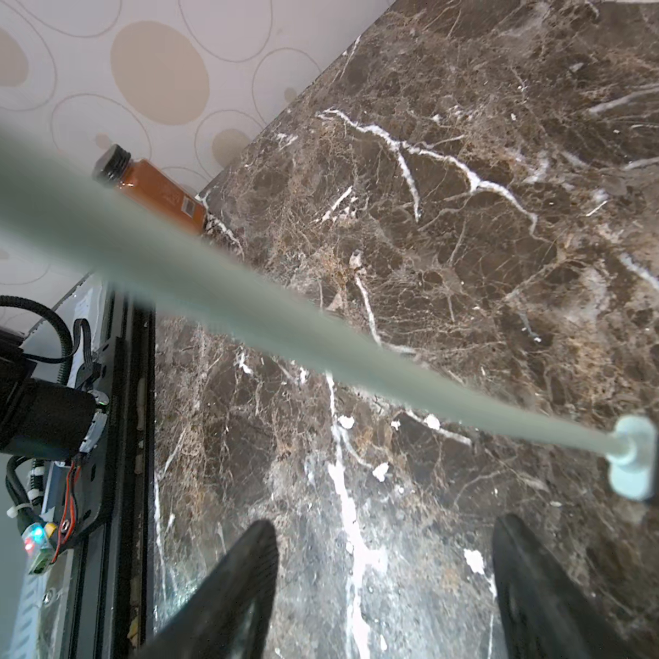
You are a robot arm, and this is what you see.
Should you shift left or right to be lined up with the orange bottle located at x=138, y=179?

Left.

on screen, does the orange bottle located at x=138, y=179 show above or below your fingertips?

Above.

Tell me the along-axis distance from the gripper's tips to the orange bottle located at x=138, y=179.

~348mm.

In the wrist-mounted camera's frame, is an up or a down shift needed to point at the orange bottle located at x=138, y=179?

Up.

